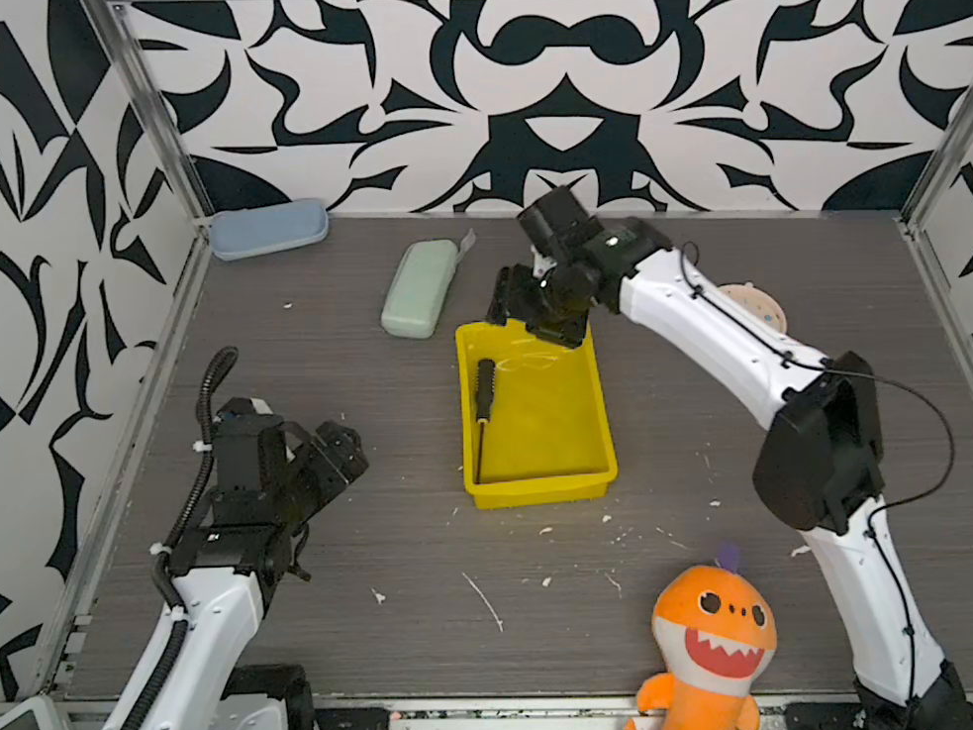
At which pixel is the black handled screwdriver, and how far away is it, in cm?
(486, 365), 102.8 cm
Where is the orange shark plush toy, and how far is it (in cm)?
(712, 620), 75.2 cm
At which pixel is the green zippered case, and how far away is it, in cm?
(417, 297), 108.5 cm
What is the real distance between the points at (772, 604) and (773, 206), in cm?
69.7
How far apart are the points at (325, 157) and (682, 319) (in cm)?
75.7
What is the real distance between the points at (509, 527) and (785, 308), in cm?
49.4
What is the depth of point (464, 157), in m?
1.196
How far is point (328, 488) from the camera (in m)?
0.774
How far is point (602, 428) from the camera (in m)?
0.911
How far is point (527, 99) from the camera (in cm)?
111.6
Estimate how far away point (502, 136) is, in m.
1.165
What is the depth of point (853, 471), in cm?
59.7
